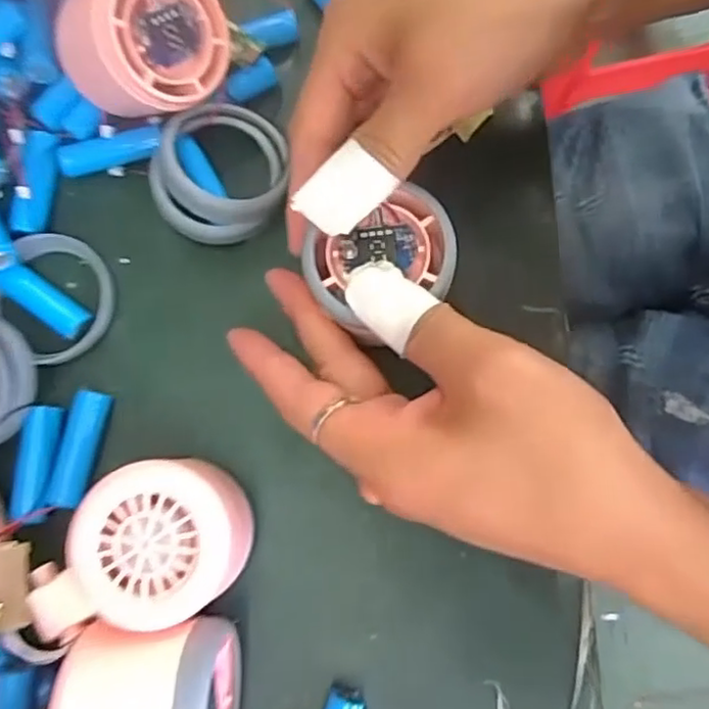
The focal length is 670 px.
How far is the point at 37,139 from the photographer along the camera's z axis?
1.019 feet

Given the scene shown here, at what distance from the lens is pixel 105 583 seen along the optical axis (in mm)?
240

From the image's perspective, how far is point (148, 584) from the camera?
240mm

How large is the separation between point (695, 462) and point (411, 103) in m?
0.310

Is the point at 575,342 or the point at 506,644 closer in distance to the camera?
the point at 506,644

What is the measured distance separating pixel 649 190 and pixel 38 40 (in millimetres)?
344

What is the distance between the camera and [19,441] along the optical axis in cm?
29.6

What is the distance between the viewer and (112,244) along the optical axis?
0.317 meters

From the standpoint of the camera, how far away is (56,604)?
25.5cm

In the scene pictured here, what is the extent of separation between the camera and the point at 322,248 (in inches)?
10.21

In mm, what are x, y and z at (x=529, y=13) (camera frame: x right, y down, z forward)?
(57, -111, 214)

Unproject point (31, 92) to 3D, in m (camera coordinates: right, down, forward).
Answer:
(-0.150, -0.122, 0.308)

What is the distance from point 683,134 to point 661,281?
0.299 ft

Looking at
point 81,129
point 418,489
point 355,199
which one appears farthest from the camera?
point 81,129

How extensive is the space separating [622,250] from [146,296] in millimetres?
289

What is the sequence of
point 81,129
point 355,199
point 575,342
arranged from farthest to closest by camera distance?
1. point 575,342
2. point 81,129
3. point 355,199

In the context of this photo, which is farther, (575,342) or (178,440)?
(575,342)

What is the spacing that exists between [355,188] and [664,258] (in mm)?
264

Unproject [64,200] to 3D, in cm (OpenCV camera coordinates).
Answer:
(-13.9, -7.5, 32.1)

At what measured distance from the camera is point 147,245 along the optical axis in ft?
1.037

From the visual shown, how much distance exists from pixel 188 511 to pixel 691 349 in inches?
12.83

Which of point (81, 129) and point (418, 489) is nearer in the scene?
point (418, 489)

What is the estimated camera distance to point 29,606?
257 millimetres
